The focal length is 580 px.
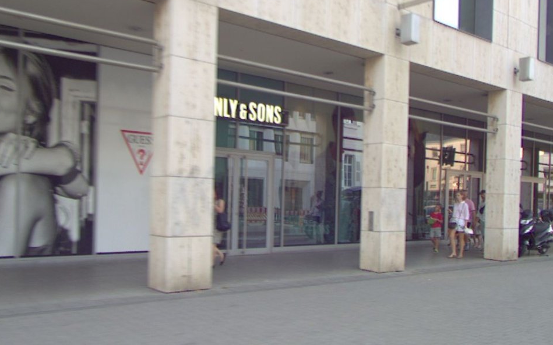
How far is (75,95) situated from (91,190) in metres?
1.78

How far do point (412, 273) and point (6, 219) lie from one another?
772 cm

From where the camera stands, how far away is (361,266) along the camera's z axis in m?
12.1

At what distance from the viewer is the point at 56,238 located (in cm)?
1045

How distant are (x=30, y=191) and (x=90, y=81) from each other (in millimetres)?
2332

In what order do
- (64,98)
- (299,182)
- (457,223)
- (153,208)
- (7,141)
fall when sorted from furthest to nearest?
(299,182), (457,223), (64,98), (7,141), (153,208)

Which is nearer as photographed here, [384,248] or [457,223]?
[384,248]

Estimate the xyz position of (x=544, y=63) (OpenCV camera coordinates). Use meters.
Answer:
(7.19, -2.82, 16.42)

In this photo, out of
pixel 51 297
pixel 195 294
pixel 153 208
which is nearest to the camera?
pixel 51 297

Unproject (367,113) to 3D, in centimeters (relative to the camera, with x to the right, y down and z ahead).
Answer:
(183, -116, 1209)

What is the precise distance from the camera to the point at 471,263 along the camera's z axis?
13444 mm

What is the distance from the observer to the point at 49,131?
10.4 meters

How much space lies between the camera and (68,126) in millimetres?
10692

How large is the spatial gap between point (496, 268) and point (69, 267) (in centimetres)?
895

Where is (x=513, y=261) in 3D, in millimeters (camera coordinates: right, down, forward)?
(5714, 2097, 14426)

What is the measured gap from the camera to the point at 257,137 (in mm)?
17818

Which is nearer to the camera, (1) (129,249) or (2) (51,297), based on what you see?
(2) (51,297)

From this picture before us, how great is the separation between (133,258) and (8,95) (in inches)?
151

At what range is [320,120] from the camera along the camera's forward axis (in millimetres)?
19906

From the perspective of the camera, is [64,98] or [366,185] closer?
[64,98]

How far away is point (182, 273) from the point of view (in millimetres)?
8468

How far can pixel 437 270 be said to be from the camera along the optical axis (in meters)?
11.9

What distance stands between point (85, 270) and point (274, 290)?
11.4 feet
